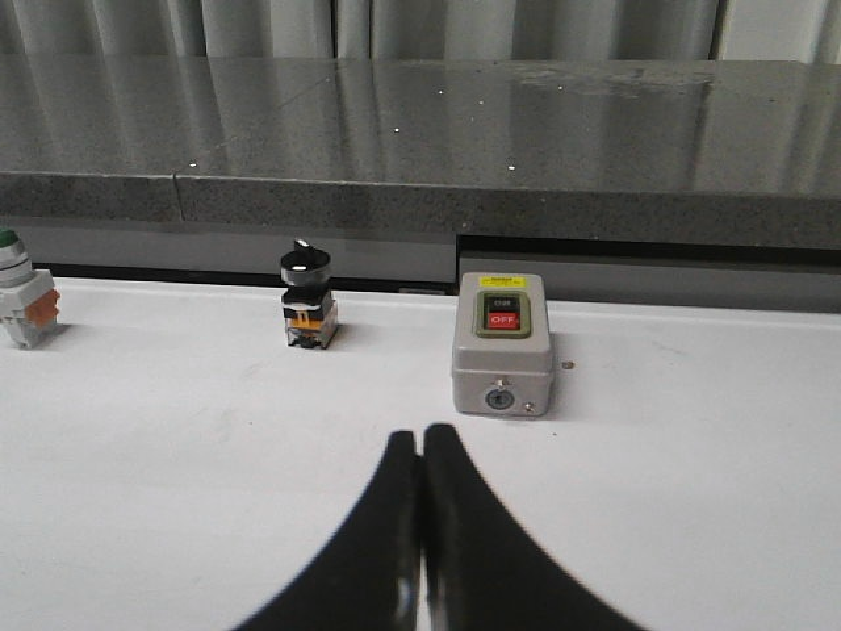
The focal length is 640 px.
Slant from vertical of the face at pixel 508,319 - 90°
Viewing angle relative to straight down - 60°
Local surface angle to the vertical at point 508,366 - 5°
